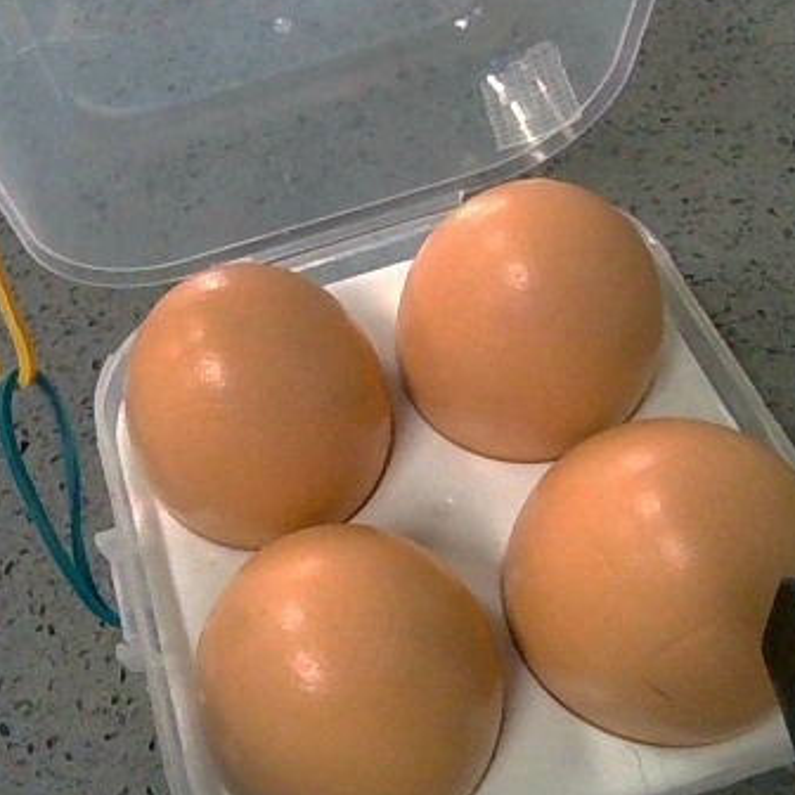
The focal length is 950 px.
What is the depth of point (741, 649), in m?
0.11
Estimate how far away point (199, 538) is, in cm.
14.6
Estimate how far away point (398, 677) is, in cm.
11.1
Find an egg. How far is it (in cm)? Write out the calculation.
Pixel: (346, 656)
Edge pixels: (197, 689), (502, 689)
Size in pixels = 502 − 197 = 305 px
True size ≈ 3.9 cm
Distance from the camera = focal length × true size ÷ size in pixels = 950 × 3.9 ÷ 305 = 12.1 cm
